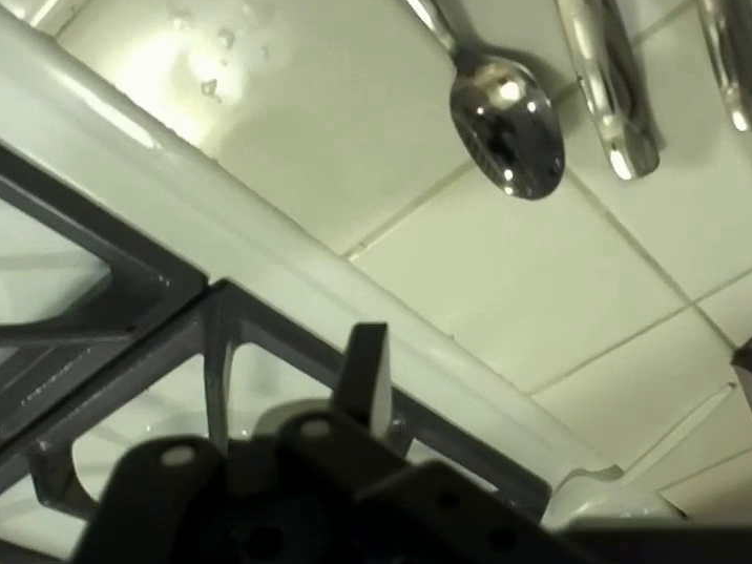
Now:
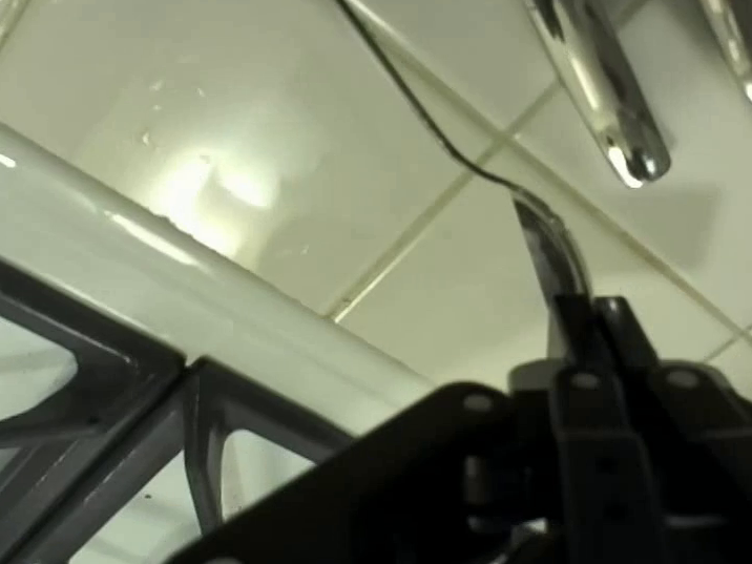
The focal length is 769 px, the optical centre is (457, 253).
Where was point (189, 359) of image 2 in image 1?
[212, 279]
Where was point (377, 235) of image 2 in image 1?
[399, 193]
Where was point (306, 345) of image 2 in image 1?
[319, 277]
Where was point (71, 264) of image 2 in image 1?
[121, 188]
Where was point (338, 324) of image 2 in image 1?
[351, 263]
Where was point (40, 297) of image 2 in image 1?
[88, 214]
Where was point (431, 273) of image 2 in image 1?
[439, 229]
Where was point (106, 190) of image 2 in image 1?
[165, 130]
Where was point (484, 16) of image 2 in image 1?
[523, 23]
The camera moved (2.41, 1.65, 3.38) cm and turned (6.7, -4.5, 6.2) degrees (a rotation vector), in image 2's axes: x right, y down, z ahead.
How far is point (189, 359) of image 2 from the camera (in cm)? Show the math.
Same point in image 1: (212, 279)
Lens distortion: small
Without the rotation = (212, 279) rotated by (-6.7, 4.5, -6.2) degrees = (283, 391)
Shift in x = 283 − 189 = 94 px
Pixels from centre = 283 − 457 = -174 px
Depth = (focal length × move right − pixels from centre × move ahead) / shift = (769 × 2.41 − (-174) × 3.38) / 94 = (1853.29 − (-588.12)) / 94 = 2441.41 / 94 = 26.0 cm
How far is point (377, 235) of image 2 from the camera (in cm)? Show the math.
Same point in image 1: (399, 193)
Lens distortion: small
Without the rotation = (399, 193) rotated by (-6.7, 4.5, -6.2) degrees = (458, 286)
Shift in x = 458 − 377 = 81 px
Pixels from centre = 458 − 457 = 1 px
Depth = (focal length × move right − pixels from centre × move ahead) / shift = (769 × 2.41 − 1 × 3.38) / 81 = (1853.29 − 3.38) / 81 = 1849.91 / 81 = 22.8 cm
